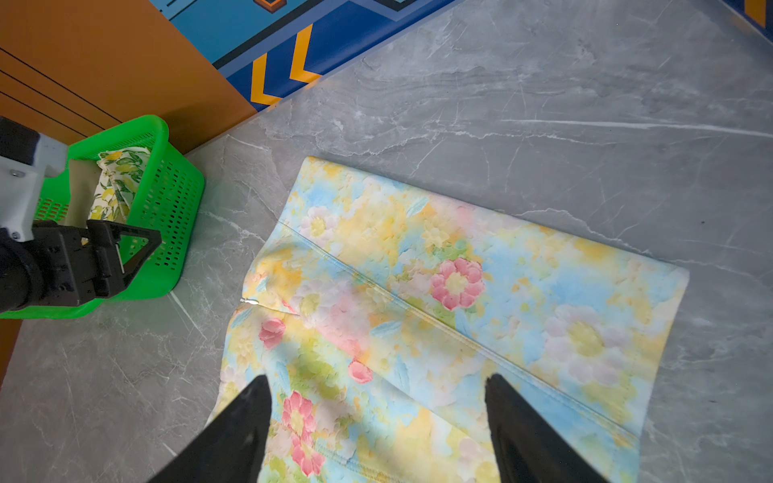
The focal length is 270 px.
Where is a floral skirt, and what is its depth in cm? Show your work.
Location: (409, 292)
Endpoints: (238, 307), (645, 412)
Apparent size = √((645 - 238)² + (412 - 307)²) = 420 px
True size ≈ 38.4 cm
Distance = focal length × true size / apparent size = 270 × 38.4 / 420 = 24.7 cm
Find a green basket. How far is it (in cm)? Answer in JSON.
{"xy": [167, 198], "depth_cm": 38.0}
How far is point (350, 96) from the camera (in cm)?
39.3
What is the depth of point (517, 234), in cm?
25.1
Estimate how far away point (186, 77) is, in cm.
42.8
